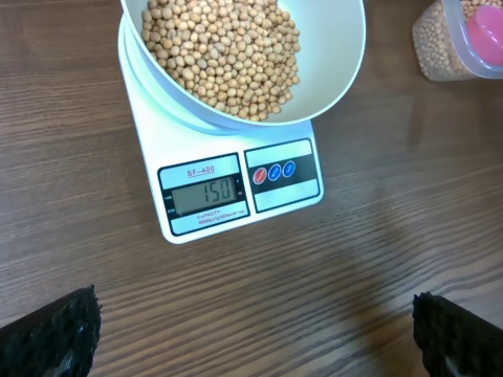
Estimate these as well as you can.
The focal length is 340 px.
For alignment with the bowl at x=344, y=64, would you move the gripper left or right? right
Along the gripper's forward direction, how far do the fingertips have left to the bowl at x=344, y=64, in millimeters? 197mm
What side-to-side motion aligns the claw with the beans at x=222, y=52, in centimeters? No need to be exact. left 3cm
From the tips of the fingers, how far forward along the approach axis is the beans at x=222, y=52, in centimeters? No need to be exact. 19cm
